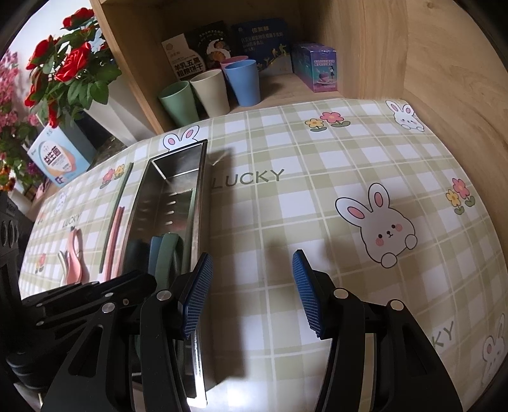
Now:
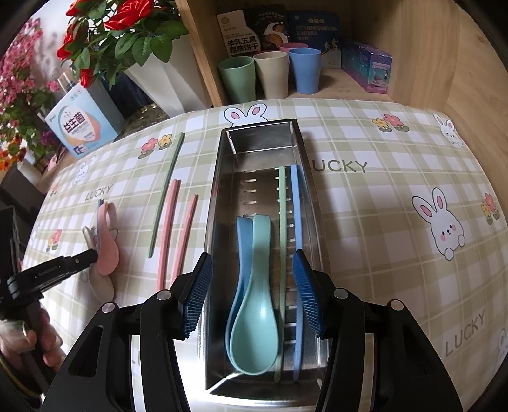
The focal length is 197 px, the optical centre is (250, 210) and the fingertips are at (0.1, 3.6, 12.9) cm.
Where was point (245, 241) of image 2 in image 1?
[153, 257]
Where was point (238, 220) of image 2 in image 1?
[152, 239]
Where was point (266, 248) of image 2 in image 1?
[167, 264]
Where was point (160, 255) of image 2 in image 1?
[105, 271]
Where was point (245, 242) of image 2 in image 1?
[153, 258]
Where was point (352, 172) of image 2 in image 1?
[264, 182]
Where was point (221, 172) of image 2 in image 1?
[143, 198]
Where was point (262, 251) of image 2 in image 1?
[162, 266]
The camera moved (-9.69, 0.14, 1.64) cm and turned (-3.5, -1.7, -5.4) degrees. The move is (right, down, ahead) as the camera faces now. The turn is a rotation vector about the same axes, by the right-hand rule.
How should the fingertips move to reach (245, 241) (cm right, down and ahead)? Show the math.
Match in image 1: (153, 257)
Lens distortion: too large to triangulate
Estimated depth ~ 17.4 cm
Right of the camera = (x - centre x) * depth / focal length = (245 - 250) * 17.4 / 197 = -0.4 cm
Down from the camera = (y - centre y) * depth / focal length = (241 - 210) * 17.4 / 197 = 2.7 cm
From the fingertips = (right, down, depth) - fingertips = (-0.4, 2.7, 17.4) - (0.1, 3.6, 12.9) = (-0.5, -0.9, 4.5) cm
Would the fingertips close on that exact spot? no
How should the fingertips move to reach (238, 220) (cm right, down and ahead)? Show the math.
Match in image 1: (152, 239)
Lens distortion: too large to triangulate
Estimated depth ~ 19.0 cm
Right of the camera = (x - centre x) * depth / focal length = (238 - 250) * 19.0 / 197 = -1.2 cm
Down from the camera = (y - centre y) * depth / focal length = (220 - 210) * 19.0 / 197 = 1.0 cm
From the fingertips = (right, down, depth) - fingertips = (-1.2, 1.0, 19.0) - (0.1, 3.6, 12.9) = (-1.3, -2.6, 6.1) cm
Would the fingertips close on that exact spot? no
